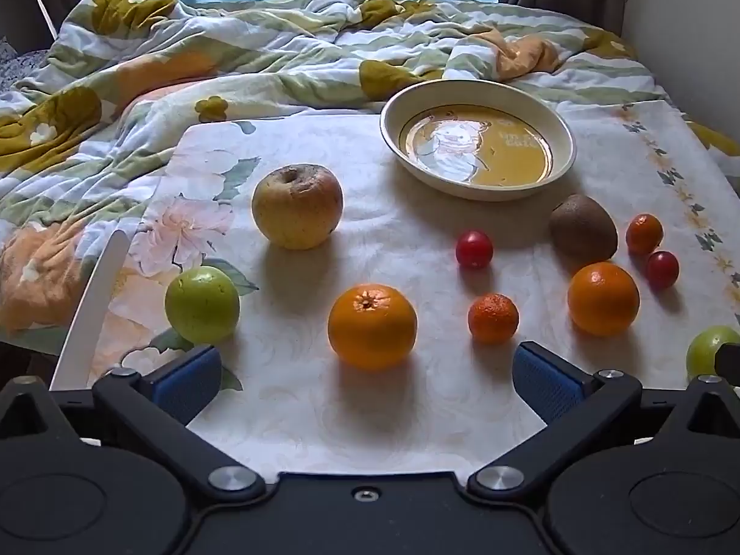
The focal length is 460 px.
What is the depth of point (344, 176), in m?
0.43
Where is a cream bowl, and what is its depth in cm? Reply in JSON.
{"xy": [402, 111], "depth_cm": 47.5}
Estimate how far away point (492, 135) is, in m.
0.47
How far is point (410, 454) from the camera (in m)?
0.26
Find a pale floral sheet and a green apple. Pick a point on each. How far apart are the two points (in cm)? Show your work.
Pale floral sheet: at (290, 408), depth ≈ 28.3 cm
Green apple: at (202, 306), depth ≈ 28.6 cm
Gap across the image ≈ 8.9 cm
Depth gap = 28.6 - 28.3 = 0.3 cm
Distance = sqrt(gap across the image^2 + depth gap^2) = sqrt(8.9^2 + 0.3^2) = 8.9 cm
